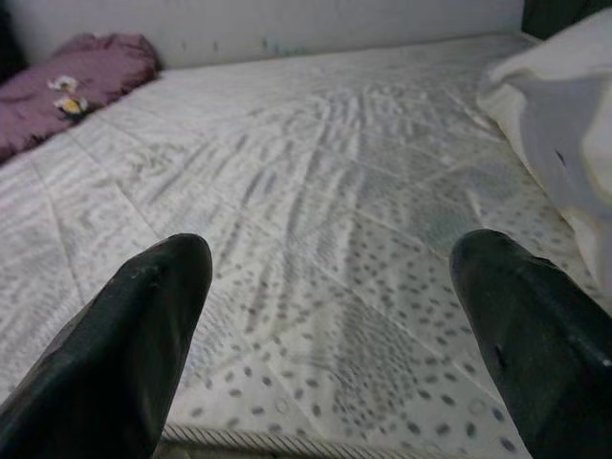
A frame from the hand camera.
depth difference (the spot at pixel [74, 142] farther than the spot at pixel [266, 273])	46.4 centimeters
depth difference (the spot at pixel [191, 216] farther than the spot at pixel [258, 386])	22.1 centimeters
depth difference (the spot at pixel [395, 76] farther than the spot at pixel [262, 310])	61.1 centimeters
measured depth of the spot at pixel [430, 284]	34.3 centimeters
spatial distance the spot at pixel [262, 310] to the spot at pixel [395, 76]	79.6 centimeters
